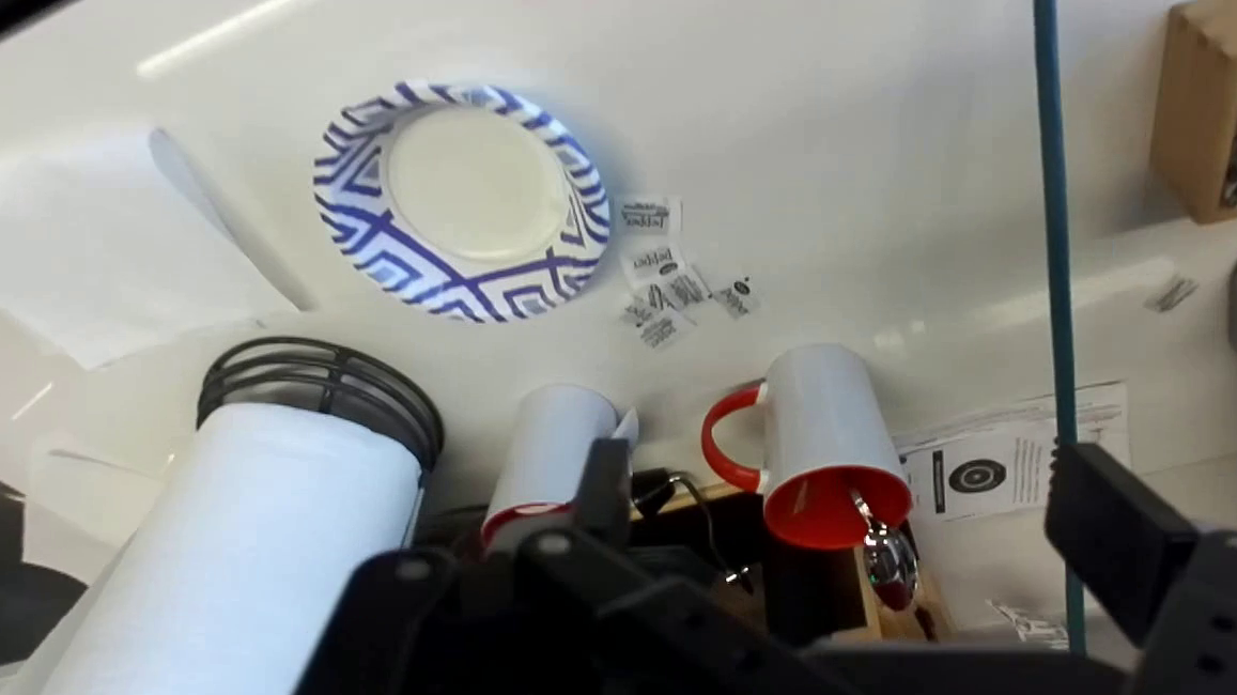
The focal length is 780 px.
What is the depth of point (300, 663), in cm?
41.8
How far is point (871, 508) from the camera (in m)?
0.50
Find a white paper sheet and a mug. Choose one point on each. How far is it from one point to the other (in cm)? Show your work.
White paper sheet: pixel (130, 274), depth ≈ 46.5 cm
Mug: pixel (829, 445), depth ≈ 46.0 cm
Gap across the image ≈ 42.5 cm
Depth gap = 46.5 - 46.0 = 0.5 cm
Distance = sqrt(gap across the image^2 + depth gap^2) = sqrt(42.5^2 + 0.5^2) = 42.5 cm
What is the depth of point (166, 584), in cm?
41.0
